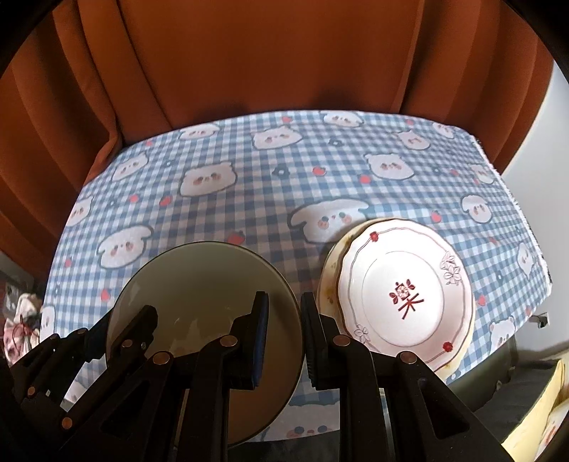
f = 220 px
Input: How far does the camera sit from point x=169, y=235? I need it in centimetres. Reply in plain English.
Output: Somewhere near 28.6 centimetres.
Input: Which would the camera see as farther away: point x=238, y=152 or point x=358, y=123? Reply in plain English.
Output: Point x=358, y=123, it's more distant.
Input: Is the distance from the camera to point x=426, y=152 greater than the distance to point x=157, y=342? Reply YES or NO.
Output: YES
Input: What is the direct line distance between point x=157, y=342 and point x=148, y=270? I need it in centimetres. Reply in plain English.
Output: 5.3 centimetres
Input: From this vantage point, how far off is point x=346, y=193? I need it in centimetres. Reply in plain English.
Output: The depth is 32.2 centimetres.
